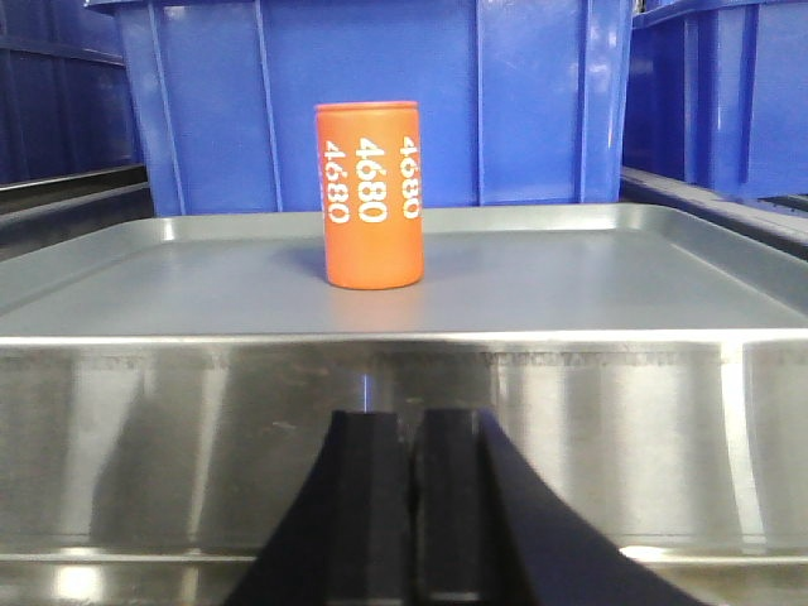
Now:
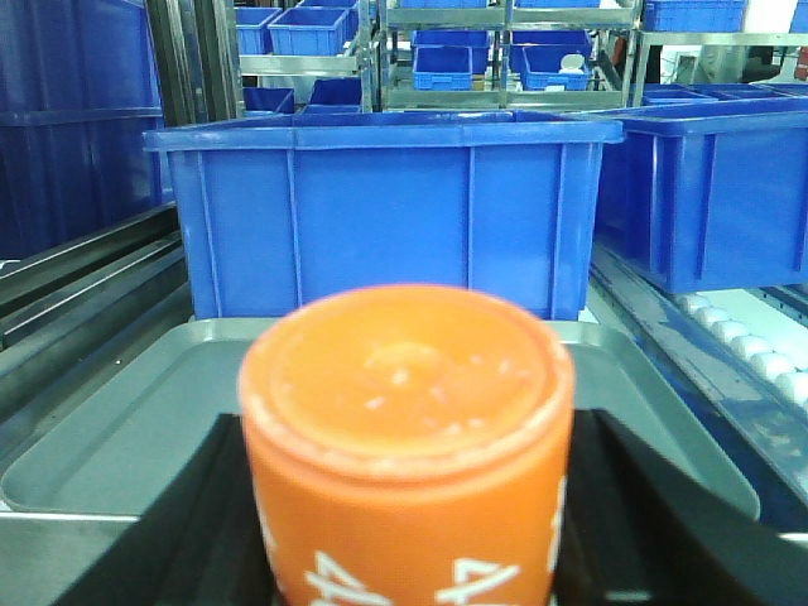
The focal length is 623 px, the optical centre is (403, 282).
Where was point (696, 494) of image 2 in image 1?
on the gripper
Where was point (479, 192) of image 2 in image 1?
[488, 47]
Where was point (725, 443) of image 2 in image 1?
out of view
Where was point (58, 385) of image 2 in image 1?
out of view
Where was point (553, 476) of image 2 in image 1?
moved
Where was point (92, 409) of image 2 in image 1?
[2, 277]
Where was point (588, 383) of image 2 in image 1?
[633, 254]
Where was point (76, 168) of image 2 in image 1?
[40, 106]
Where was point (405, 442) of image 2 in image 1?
moved
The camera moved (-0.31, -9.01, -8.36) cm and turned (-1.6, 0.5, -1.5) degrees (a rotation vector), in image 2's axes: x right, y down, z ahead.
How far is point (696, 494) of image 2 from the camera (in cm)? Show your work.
In image 1: it moves with the camera, so can't triangulate
Estimated depth ≈ 7.8 cm
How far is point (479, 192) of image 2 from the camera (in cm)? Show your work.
In image 1: (488, 47)
Lens distortion: small
With the camera's turn undone = (488, 47) rotated by (1.6, -0.5, 1.5) degrees = (490, 29)
Disparity in y = 29 - 192 = -163 px
Pixels from centre = 29 - 282 = -253 px
Depth = (focal length · move down - pixels from centre · move ahead) / disparity = (623 · (-9.01) - (-253) · (-8.36)) / (-163) = (-5613.23 - 2115.08) / (-163) = -7728.31 / (-163) = 47.4 cm
